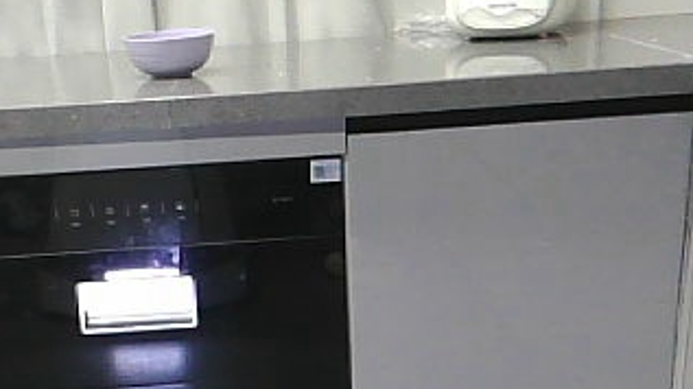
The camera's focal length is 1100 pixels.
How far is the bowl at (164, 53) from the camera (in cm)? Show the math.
Actual size ~ 11.0 cm
Opposite edges: (130, 53), (208, 53)
Apparent size = 208 - 130 = 78 px
Depth = focal length * actual size / apparent size = 1100 * 11.0 / 78 = 155.1 cm
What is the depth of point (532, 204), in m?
1.473
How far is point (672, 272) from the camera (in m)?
1.515
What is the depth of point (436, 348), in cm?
155.5
